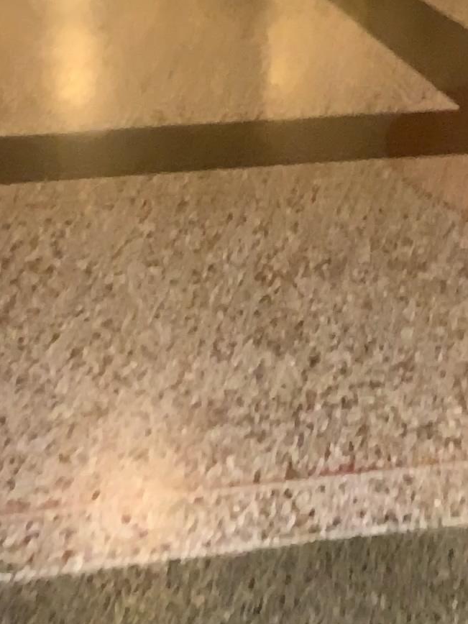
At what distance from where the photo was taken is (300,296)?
10.1 ft

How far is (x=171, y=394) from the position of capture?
8.63 ft

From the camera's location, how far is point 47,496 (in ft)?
7.54

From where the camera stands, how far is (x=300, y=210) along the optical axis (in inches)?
142

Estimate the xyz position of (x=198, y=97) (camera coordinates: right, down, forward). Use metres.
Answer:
(-0.15, -0.89, 4.75)

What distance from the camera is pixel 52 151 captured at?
13.3ft

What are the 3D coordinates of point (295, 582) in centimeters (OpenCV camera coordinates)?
(11, 47, 207)

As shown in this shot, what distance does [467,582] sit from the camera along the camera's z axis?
206cm

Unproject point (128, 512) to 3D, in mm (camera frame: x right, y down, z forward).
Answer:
(-201, 378, 2252)

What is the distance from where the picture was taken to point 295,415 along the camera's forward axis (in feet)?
8.35

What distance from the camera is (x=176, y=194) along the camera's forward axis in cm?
375

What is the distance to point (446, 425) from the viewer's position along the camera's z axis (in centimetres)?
249
